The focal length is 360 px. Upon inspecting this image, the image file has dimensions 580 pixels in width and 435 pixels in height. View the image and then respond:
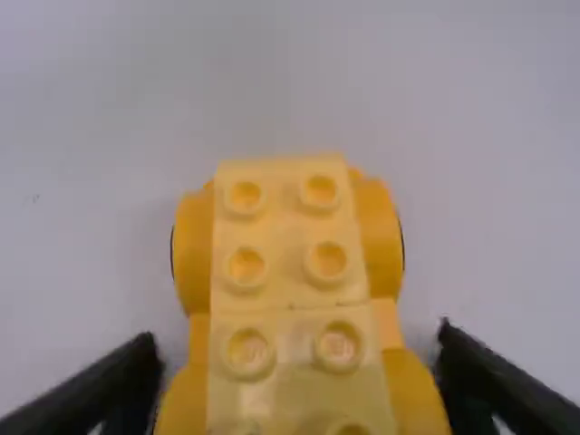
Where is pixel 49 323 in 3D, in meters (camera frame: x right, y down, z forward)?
(-0.077, 0.032, 0.109)

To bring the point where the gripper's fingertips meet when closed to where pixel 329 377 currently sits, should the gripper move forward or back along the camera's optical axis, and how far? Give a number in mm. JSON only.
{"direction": "back", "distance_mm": 33}

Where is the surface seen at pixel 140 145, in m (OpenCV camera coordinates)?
(-0.064, -0.031, 0.143)

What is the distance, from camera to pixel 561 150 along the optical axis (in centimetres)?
13.7

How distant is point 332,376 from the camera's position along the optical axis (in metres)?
0.06

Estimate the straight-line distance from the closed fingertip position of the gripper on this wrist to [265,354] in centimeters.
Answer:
3.4

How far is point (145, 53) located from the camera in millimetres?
172

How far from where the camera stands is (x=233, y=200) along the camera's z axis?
79mm

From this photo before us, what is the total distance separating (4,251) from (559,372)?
180mm

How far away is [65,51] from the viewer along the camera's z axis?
17.5 cm

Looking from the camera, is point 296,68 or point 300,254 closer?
point 300,254

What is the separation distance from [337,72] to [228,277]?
12.6 cm

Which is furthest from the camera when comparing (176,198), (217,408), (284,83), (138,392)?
(284,83)

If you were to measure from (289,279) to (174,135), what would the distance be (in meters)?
0.10

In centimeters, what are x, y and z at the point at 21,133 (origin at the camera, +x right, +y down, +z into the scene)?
(-11.7, -3.7, 14.9)

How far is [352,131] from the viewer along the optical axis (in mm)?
144

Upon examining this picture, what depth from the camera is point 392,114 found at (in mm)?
148

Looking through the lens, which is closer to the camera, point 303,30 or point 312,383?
point 312,383

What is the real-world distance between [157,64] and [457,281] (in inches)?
6.33

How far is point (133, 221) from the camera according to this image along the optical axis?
12.6 cm

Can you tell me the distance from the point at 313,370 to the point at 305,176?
1.60 inches

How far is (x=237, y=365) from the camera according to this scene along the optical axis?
0.06 metres

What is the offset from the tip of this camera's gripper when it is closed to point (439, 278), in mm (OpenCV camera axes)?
(45, -16, 18)

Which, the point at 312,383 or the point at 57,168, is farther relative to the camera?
the point at 57,168

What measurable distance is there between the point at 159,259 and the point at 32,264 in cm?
4.4

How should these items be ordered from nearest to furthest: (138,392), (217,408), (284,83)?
(217,408) < (138,392) < (284,83)

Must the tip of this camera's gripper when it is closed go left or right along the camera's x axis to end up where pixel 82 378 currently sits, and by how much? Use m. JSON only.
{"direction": "left", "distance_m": 0.042}
